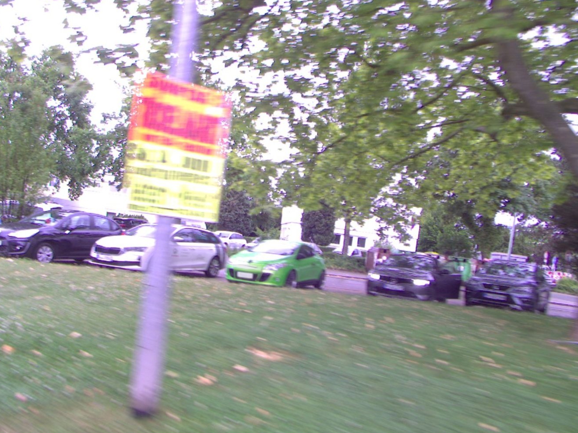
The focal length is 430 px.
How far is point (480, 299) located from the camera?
469 inches

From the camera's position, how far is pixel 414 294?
36.7 ft

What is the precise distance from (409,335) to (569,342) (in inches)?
104

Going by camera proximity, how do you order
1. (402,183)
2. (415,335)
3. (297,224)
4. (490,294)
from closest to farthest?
(415,335) → (490,294) → (402,183) → (297,224)

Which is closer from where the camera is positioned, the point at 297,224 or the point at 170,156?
the point at 170,156

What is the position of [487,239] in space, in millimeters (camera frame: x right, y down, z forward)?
(13073, 1506, 29041)

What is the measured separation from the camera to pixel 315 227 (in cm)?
4356

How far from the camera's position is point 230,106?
2893 mm

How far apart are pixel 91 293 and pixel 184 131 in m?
4.36

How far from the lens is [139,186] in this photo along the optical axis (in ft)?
8.82

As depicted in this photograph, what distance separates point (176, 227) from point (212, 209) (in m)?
0.28

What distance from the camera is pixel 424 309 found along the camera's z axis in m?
7.91

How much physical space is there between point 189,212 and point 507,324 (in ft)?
21.5

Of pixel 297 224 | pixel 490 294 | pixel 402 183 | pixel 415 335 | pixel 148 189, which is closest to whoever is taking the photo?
pixel 148 189

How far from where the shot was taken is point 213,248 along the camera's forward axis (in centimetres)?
1304

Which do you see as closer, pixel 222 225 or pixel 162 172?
pixel 162 172

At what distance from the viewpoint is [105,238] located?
1111 centimetres

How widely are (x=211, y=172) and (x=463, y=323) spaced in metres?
5.31

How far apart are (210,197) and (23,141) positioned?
13.9 metres

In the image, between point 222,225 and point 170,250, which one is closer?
point 170,250

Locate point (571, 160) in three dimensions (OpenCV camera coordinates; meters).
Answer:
(3.93, -0.74, 6.24)

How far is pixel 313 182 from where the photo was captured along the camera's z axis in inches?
463

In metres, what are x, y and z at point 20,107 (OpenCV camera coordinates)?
(-8.23, -3.20, 13.14)
